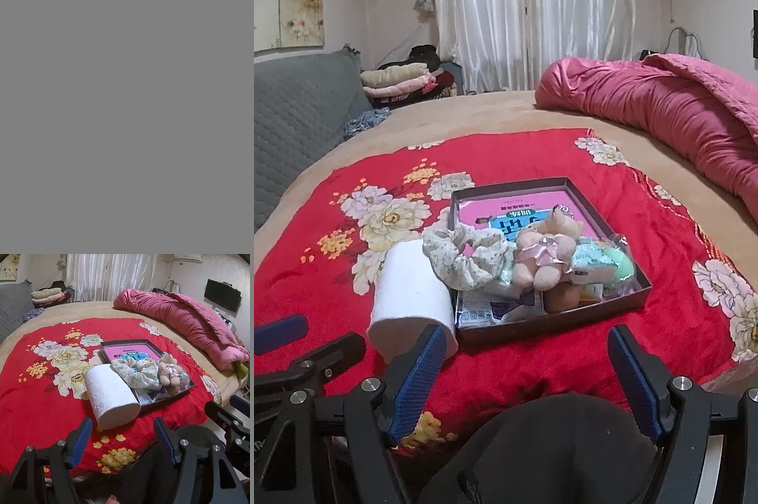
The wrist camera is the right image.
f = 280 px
As for the teddy bear at [545, 257] and the surface at [673, 48], the farther away is the surface at [673, 48].
Between the green pouch at [606, 264] and the surface at [643, 30], the one more in the foreground is the green pouch at [606, 264].
The image puts the surface at [635, 308] at a depth of 30.4 cm.
The distance from the camera to the surface at [355, 243] exceeds that to the surface at [431, 398] by 21.0 cm.
The surface at [304, 201] lies at roughly 65.2 cm from the camera.
The camera depth at the surface at [345, 91] is 128.3 cm.
